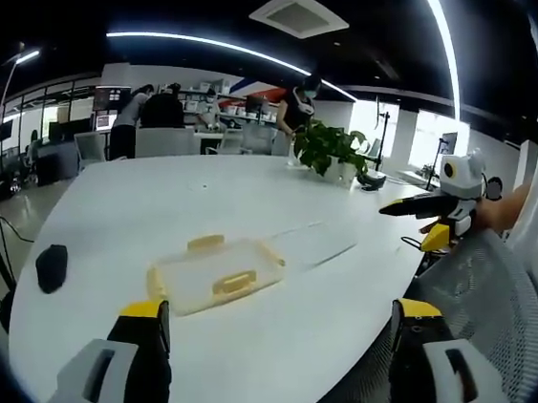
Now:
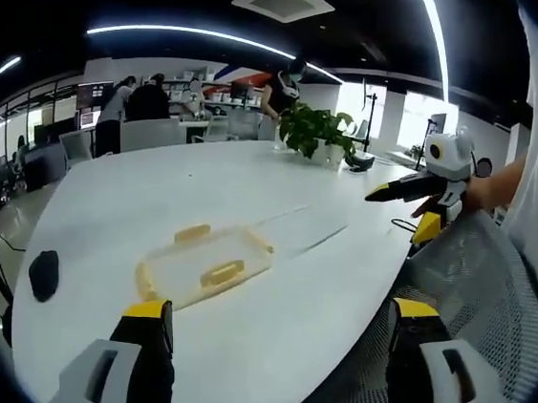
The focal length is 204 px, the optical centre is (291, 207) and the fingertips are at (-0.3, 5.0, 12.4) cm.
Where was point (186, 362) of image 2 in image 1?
[190, 366]
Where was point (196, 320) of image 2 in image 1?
[205, 326]
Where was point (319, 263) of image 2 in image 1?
[329, 278]
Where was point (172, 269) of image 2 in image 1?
[184, 275]
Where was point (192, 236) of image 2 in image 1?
[205, 245]
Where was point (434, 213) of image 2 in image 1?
[443, 224]
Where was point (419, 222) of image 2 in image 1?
[429, 234]
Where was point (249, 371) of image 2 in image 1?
[255, 380]
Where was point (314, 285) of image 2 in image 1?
[324, 299]
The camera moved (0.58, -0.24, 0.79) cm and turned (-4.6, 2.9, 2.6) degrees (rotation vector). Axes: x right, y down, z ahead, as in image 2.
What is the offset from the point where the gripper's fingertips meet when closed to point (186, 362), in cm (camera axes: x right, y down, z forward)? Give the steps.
In image 1: (190, 366)
Lens distortion: large, but it mostly cancels out here
Without the rotation = (190, 366) rotated by (4.6, -2.9, -2.6) degrees = (190, 349)
Parallax in y = 349 - 362 = -13 px
Pixels from centre = 349 - 207 = 142 px
Depth = (focal length * move down - pixels from centre * move ahead) / parallax = (204 * (-0.24) - 142 * 0.79) / (-13) = (-48.96 - 112.18) / (-13) = -161.14 / (-13) = 12.4 cm
Right of the camera: about -9.4 cm
Down from the camera: about 13.9 cm
From the fingertips = (right, down, depth) - fingertips = (-9.4, 13.9, 12.4) - (-0.3, 5.0, 12.4) = (-9.1, 8.9, 0.0) cm
Would closing now pinch that exact spot? no
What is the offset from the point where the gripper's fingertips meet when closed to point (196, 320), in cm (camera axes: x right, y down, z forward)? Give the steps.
In image 1: (205, 326)
Lens distortion: too large to triangulate
Estimated depth: about 17.9 cm
Right of the camera: about -10.4 cm
Down from the camera: about 12.3 cm
From the fingertips = (right, down, depth) - fingertips = (-10.4, 12.3, 17.9) - (-0.3, 5.0, 12.4) = (-10.1, 7.3, 5.5) cm
Would closing now pinch that exact spot? no
